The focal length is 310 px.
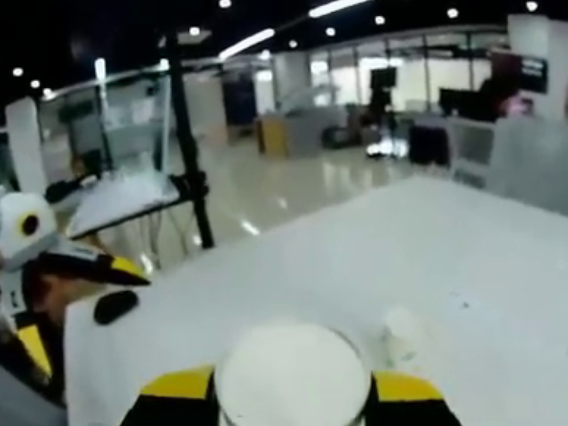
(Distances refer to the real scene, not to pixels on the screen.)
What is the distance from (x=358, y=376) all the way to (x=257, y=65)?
606.9 cm

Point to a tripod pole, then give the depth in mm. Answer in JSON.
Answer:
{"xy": [188, 156], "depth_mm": 766}

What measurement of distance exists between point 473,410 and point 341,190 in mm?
3559

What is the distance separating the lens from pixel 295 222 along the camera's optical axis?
80.7 cm

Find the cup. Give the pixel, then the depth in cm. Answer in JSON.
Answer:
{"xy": [292, 384], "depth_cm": 8.9}

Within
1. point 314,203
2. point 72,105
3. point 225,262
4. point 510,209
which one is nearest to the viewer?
point 225,262

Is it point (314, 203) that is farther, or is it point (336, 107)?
point (336, 107)

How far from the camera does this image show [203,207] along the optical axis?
2.716 feet

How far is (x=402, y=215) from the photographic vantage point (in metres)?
0.783

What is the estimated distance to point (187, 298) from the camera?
535 millimetres

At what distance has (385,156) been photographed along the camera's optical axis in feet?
16.472

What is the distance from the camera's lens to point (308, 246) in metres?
0.681

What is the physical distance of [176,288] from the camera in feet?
1.872

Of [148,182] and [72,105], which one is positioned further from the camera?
[72,105]

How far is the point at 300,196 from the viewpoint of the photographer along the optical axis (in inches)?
144.86

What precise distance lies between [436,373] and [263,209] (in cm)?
313.5

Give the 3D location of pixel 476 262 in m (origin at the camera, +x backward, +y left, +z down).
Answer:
(-0.526, -0.379, 0.091)

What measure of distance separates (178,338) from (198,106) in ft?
18.902

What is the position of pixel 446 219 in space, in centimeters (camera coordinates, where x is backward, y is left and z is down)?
(-72.7, -41.9, 1.2)
